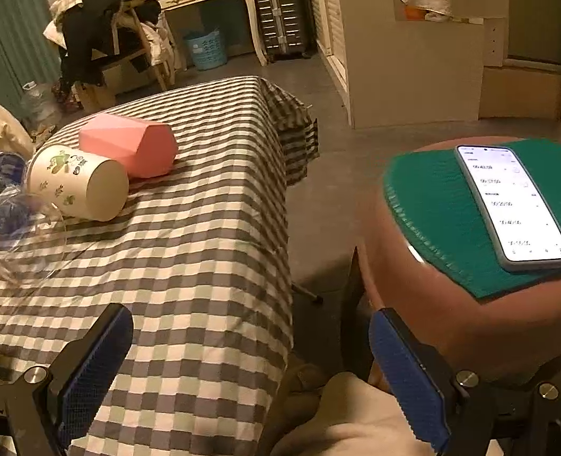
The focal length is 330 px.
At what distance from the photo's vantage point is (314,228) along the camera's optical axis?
3.008 ft

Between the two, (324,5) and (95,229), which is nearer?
(95,229)

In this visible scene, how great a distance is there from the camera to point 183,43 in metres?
2.237

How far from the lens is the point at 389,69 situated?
1075 millimetres

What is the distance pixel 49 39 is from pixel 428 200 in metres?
1.979

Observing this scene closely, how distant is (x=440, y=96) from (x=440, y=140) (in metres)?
0.195

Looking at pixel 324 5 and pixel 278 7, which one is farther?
pixel 278 7

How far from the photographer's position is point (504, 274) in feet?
0.660

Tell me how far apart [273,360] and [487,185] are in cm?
24.0

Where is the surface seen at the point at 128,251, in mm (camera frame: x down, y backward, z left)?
(17, -212, 107)

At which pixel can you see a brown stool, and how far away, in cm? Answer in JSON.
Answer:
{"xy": [491, 324], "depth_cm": 19.4}

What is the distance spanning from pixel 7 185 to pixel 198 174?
0.207m

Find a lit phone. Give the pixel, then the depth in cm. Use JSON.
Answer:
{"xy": [512, 208], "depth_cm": 23.1}

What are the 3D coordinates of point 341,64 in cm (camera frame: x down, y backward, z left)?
(-85.9, -156.5, -33.7)

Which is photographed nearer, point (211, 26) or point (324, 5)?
point (324, 5)

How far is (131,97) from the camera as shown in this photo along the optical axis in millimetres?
2066

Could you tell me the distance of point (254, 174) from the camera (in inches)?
10.51

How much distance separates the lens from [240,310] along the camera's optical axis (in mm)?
173

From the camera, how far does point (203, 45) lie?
83.12 inches
